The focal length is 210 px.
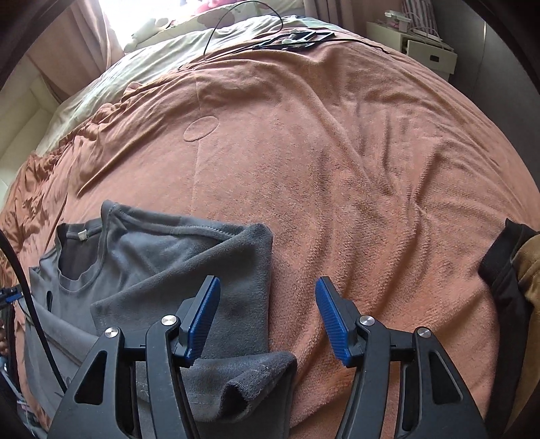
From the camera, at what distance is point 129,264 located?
192 mm

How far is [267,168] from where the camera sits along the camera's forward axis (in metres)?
0.213

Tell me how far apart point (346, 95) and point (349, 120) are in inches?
2.21

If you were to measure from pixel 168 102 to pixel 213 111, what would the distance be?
0.388 feet

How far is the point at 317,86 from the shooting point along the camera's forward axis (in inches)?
9.71

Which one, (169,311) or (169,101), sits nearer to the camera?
(169,311)

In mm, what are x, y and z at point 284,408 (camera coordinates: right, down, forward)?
(11, 122, 103)

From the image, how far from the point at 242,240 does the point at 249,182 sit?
75 millimetres

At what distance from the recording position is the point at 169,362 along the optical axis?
5.5 cm

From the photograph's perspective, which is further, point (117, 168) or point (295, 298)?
point (117, 168)

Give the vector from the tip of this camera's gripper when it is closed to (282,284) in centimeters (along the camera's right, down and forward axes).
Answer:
(1.0, 0.7, 3.3)

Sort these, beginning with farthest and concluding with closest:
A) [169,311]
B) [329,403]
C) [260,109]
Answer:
[260,109] > [169,311] > [329,403]

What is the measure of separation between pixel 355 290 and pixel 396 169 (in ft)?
0.437

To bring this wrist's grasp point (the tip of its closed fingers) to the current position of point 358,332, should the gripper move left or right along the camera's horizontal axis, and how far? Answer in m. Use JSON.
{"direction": "right", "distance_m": 0.037}

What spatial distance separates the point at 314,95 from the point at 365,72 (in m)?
0.106

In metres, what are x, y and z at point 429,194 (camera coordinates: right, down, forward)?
(0.162, -0.036, 0.163)

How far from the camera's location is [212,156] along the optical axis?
24.0 cm

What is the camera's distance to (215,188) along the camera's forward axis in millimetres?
219

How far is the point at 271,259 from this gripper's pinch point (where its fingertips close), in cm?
3.9

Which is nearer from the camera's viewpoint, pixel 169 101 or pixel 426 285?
pixel 426 285

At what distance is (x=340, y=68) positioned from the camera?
245 millimetres

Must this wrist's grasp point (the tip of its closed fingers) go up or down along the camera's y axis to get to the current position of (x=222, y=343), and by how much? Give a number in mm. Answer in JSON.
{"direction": "down", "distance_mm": 52}

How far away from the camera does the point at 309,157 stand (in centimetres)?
20.7

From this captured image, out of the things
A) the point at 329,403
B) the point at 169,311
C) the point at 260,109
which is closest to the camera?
the point at 329,403

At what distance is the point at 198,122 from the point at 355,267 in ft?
0.946

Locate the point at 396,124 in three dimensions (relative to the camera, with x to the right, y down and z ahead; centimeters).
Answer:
(16.0, -13.0, 20.1)

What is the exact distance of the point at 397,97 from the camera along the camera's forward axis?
20.7cm
